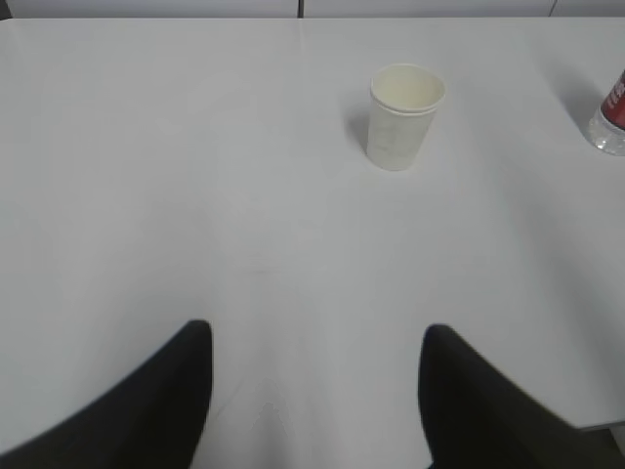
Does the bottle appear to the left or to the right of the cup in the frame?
right

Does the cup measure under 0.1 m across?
yes

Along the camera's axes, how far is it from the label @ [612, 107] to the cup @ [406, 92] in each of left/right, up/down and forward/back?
left: 0.216 m, up: 0.012 m and back: 0.020 m

